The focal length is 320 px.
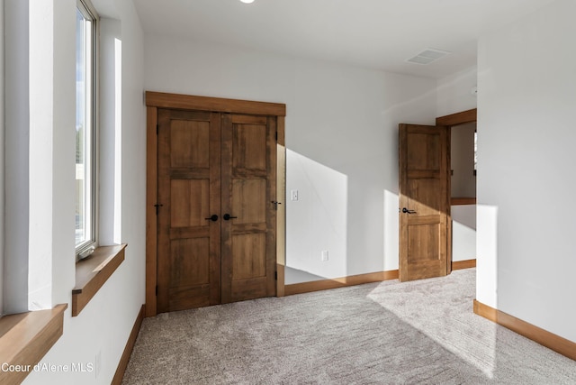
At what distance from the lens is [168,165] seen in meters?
3.26

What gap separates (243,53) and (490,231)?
3.16 metres

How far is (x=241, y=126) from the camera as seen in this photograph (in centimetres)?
355

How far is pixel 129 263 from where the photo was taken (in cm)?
247

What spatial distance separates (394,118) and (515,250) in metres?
2.18

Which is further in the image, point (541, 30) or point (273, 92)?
point (273, 92)

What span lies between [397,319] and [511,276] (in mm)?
1107

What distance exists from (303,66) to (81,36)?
2504 millimetres

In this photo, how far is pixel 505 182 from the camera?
2965 millimetres

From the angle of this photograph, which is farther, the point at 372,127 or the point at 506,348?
the point at 372,127

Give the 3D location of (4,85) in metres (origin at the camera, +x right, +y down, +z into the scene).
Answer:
(-0.87, -0.33, 0.98)

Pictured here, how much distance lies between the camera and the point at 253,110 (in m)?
3.54

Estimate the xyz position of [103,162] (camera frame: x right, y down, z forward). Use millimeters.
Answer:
(-1183, -191, 2053)

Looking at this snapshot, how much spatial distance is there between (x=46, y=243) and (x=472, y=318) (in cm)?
350

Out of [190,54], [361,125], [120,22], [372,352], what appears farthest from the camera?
[361,125]

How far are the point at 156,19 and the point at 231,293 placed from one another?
2.82 metres

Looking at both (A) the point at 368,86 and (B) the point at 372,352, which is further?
(A) the point at 368,86

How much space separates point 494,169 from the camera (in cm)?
307

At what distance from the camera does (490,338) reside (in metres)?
2.72

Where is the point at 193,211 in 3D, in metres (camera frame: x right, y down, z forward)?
(-0.99, 0.20, 3.38)

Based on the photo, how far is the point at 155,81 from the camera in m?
3.22

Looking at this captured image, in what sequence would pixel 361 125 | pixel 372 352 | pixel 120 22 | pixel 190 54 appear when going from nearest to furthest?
1. pixel 120 22
2. pixel 372 352
3. pixel 190 54
4. pixel 361 125

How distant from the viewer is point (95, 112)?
2.02m
